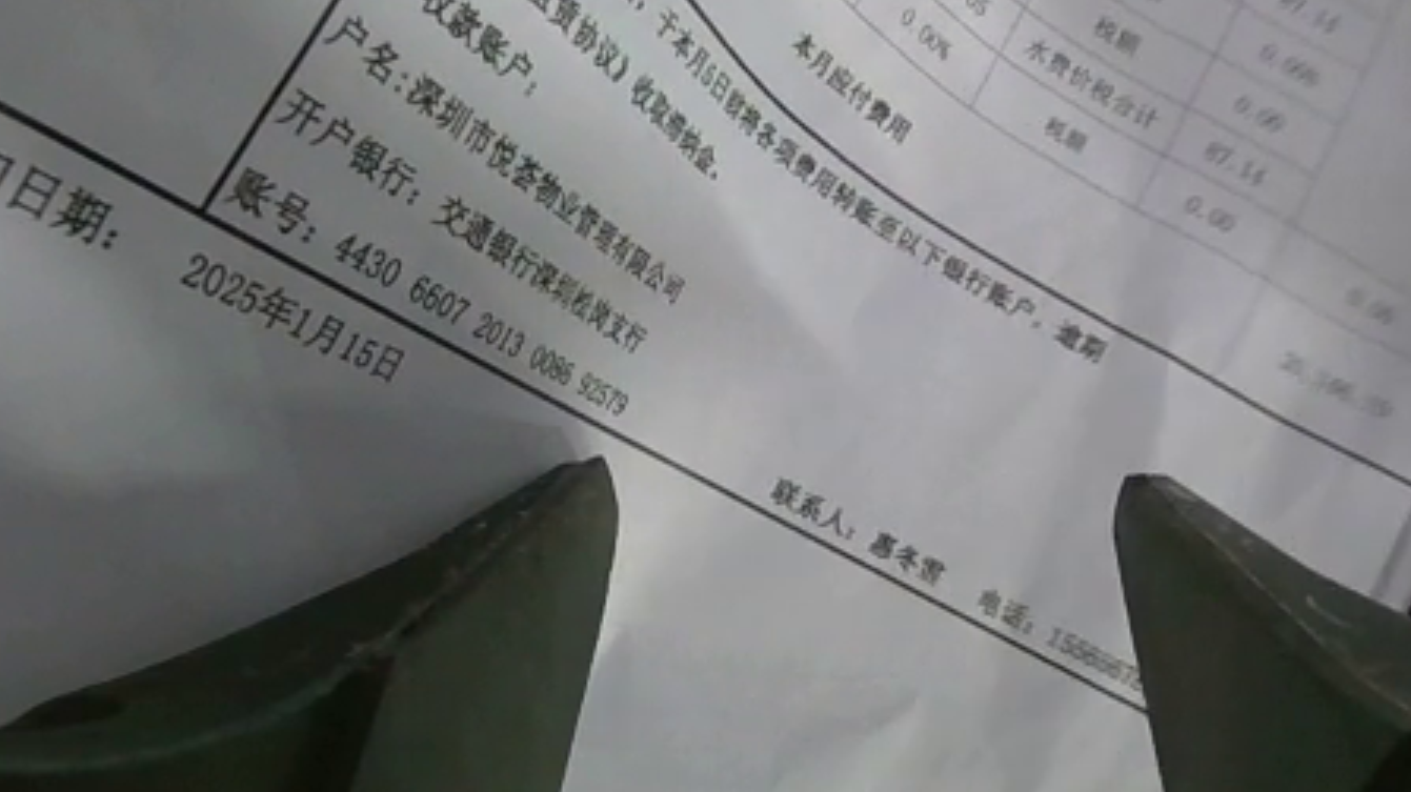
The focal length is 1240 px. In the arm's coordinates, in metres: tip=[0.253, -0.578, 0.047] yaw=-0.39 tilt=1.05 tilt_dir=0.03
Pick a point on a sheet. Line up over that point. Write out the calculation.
Sheet: at (888, 58)
Where the gripper would land: (691, 432)
Gap right in the image ≈ 0.047 m
Gap up in the image ≈ 0.039 m
Image right, in the arm's axes = (cos(yaw), sin(yaw)) = (cos(-0.39), sin(-0.39)) = (0.925, -0.380)
Image up, in the arm's axes = (-sin(yaw), cos(yaw)) = (0.380, 0.925)
Move = gap right * image right + gap up * image up = 0.047 * (0.925, -0.380) + 0.039 * (0.380, 0.925) = (0.058, 0.018) m
Goal = tip + move = (0.253, -0.578) + (0.058, 0.018) = (0.311, -0.560) m
Length of the move = sqrt(0.058^2 + 0.018^2) = 0.061 m
Lined up to begin with (within 0.02 m)? 0.061 >= 0.02, so no
